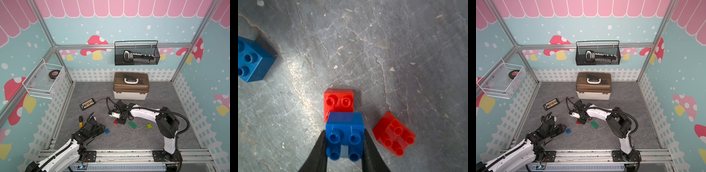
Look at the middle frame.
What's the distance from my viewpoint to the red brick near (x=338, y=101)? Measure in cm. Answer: Roughly 10.0 centimeters.
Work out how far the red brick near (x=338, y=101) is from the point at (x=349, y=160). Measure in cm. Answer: Roughly 8.8 centimeters.
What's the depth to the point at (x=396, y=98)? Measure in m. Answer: Roughly 0.126 meters.
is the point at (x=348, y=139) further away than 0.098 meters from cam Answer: No.
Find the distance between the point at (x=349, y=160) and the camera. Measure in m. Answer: Roughly 0.135 meters.
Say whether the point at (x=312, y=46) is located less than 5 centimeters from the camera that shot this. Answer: No.
